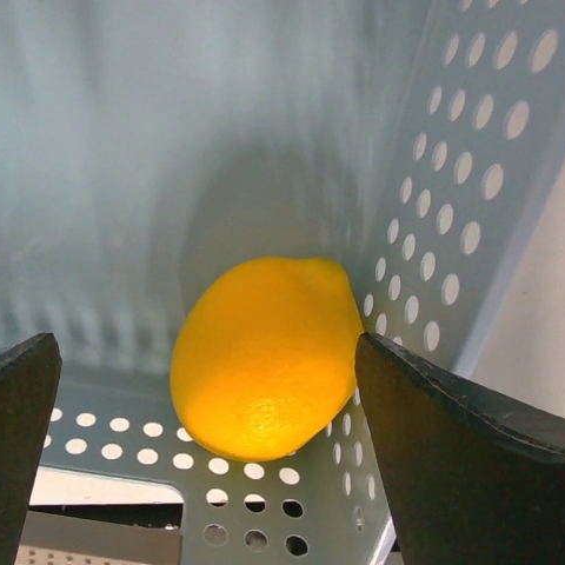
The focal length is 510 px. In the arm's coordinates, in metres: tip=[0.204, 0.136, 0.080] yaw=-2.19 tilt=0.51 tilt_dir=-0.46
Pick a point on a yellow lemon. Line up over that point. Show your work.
Yellow lemon: at (261, 365)
Spot straight below the gripper: (214, 305)
Error right in the picture: about 0.016 m
Error up in the picture: about -0.014 m
Picture right, in the arm's axes = (cos(yaw), sin(yaw)) = (cos(-2.19), sin(-2.19)) = (-0.580, -0.814)
Picture up, in the arm's axes = (-sin(yaw), cos(yaw)) = (0.814, -0.580)
Move = error right * picture right + error up * picture up = 0.016 * (-0.580, -0.814) + (-0.014) * (0.814, -0.580) = (-0.021, -0.005) m
Goal = tip + move = (0.204, 0.136) + (-0.021, -0.005) = (0.183, 0.131) m
Distance to move = sqrt((-0.021)^2 + (-0.005)^2) = 0.022 m
Lined up to begin with (within 0.02 m)? 0.022 >= 0.02, so no
